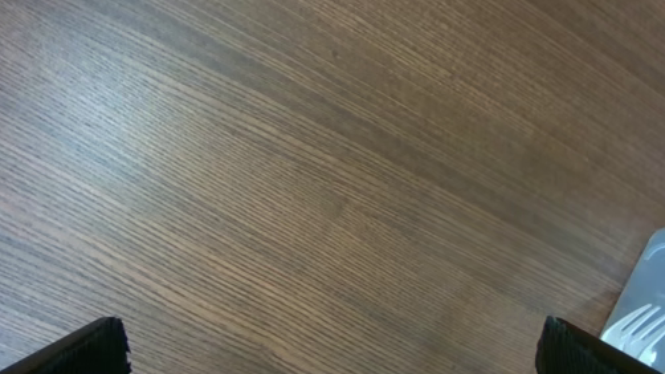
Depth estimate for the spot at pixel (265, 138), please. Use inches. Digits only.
9.5
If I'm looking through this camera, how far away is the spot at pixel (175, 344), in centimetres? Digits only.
22.7
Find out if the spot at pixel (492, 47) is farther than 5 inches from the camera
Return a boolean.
True
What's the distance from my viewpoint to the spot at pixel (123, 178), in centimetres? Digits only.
22.5
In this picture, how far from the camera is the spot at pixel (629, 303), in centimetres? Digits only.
29.1
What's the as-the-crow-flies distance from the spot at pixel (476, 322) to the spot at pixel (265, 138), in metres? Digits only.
0.170
